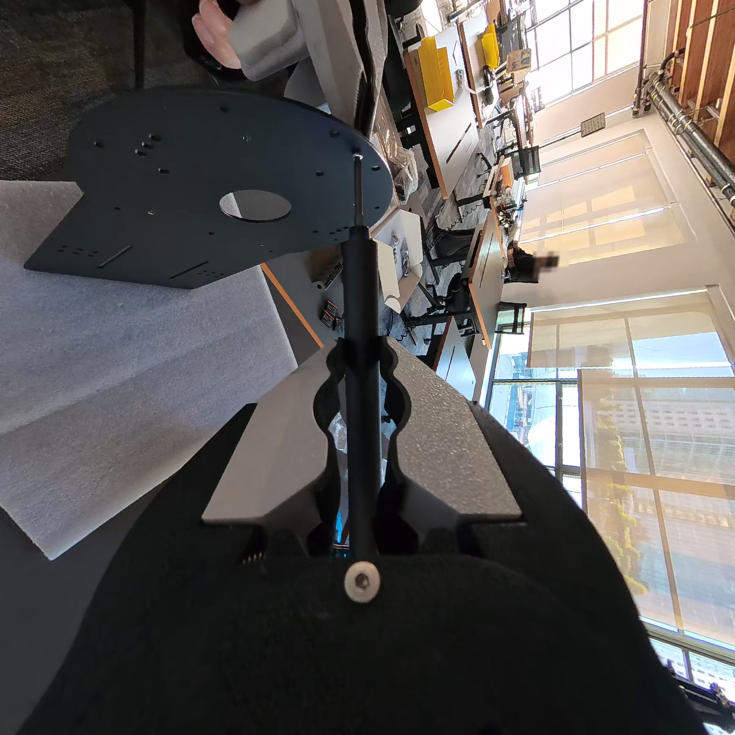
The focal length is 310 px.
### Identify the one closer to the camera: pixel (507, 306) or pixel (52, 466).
pixel (52, 466)

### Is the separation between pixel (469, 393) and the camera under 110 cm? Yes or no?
no

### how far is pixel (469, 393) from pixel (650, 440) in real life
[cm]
roughly 216.8 cm

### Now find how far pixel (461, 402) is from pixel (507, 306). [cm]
roughly 347.1 cm

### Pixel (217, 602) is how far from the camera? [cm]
roughly 4.8 cm

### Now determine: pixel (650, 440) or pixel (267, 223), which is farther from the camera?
pixel (650, 440)

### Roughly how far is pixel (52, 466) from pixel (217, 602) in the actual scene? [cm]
roughly 31.4 cm

